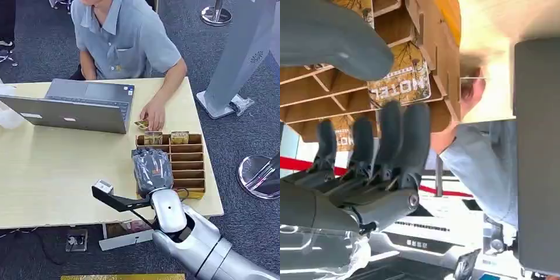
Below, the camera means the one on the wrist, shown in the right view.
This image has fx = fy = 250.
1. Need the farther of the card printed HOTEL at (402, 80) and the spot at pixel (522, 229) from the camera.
the spot at pixel (522, 229)
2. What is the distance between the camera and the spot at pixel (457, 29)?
23.7 centimeters
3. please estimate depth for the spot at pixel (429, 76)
19.5 centimeters
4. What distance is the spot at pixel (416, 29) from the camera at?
16.5 centimeters
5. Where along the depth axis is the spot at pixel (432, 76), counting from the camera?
19.6 centimeters
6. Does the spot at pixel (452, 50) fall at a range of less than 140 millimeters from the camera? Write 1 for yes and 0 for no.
0
